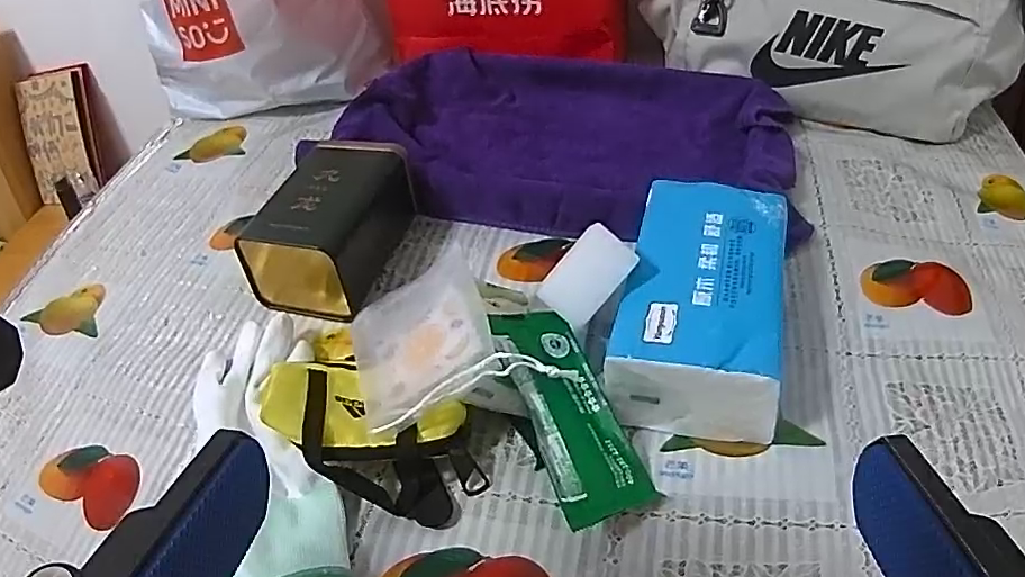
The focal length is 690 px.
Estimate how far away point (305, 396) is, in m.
0.335
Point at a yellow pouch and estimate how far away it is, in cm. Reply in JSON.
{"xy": [324, 408], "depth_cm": 33.0}
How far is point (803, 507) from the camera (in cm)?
31.1
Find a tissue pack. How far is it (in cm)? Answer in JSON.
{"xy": [700, 313], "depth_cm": 34.5}
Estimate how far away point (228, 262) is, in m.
0.491
